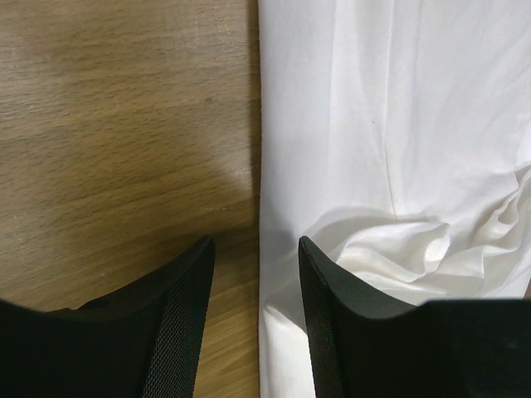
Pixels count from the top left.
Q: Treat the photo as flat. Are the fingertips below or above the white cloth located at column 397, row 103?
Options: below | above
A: below
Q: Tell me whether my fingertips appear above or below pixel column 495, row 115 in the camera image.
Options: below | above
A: below
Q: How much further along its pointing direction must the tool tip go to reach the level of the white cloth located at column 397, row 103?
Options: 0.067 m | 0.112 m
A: 0.067 m
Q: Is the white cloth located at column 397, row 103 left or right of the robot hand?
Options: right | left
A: right
